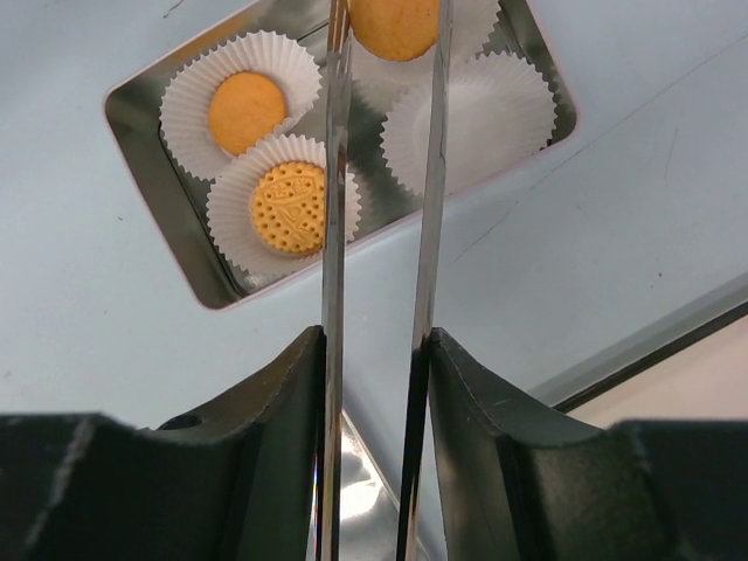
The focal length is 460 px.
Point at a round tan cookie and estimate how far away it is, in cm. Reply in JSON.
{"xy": [248, 104], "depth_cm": 23.9}
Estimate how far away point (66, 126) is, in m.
0.260
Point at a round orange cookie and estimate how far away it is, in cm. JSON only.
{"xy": [286, 205], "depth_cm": 23.8}
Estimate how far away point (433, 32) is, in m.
0.181
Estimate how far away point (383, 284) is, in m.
0.251
